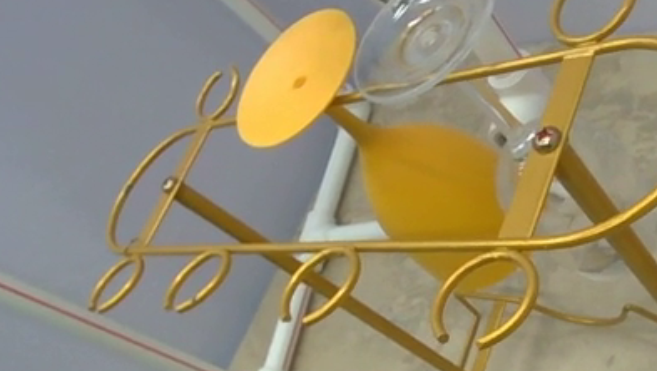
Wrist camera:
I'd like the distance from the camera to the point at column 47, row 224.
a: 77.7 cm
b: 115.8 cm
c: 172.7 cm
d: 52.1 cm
a
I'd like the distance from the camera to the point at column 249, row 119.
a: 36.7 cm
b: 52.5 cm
a
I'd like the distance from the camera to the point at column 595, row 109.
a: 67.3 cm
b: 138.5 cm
a
